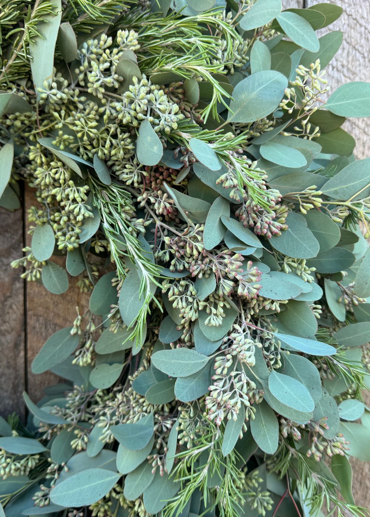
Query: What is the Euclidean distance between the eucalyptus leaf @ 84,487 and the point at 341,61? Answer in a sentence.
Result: The eucalyptus leaf @ 84,487 and the point at 341,61 sit about 48.6 centimeters from each other.
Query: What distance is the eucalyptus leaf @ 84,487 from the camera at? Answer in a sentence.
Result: The camera is separated from the eucalyptus leaf @ 84,487 by 41.8 centimeters.
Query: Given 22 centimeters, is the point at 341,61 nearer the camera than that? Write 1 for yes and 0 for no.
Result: 0
